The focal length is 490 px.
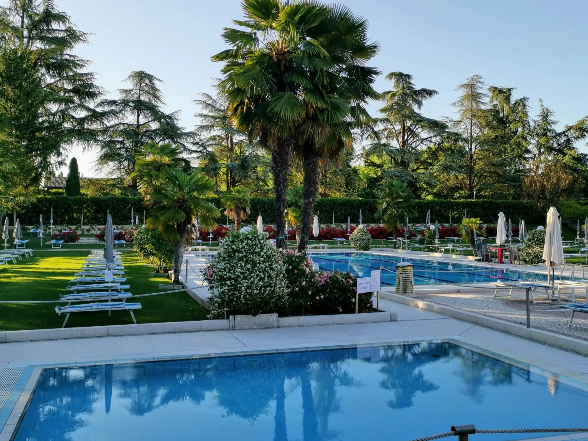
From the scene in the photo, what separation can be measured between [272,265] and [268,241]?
18.9 inches

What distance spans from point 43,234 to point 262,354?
26.3 m

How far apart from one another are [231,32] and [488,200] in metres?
32.7

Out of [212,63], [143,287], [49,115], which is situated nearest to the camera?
[143,287]

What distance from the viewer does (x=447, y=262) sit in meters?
22.6

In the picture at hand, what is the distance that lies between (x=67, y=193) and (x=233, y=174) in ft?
39.7

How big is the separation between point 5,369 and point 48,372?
0.55 metres

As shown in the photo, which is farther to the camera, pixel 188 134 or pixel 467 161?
pixel 467 161

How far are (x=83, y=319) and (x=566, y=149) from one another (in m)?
45.3

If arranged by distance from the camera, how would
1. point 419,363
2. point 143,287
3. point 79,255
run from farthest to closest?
point 79,255, point 143,287, point 419,363

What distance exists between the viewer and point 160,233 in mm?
14641

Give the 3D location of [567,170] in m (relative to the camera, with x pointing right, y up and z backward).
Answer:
(21.63, 3.97, -39.01)

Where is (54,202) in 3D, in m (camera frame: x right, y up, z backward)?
(-14.89, 1.13, -30.55)

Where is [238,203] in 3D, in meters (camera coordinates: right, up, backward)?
(-3.24, 1.00, -28.54)

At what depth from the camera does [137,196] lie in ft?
112

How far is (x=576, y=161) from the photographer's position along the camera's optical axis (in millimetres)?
41699

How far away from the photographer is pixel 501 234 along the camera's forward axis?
2105 cm

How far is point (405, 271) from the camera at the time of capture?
13.0 m

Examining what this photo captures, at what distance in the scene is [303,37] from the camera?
1299 cm

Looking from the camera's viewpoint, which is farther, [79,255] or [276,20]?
[79,255]

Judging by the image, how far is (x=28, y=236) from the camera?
2891cm

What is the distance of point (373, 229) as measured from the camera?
3420 centimetres

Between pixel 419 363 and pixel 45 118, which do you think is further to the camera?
pixel 45 118
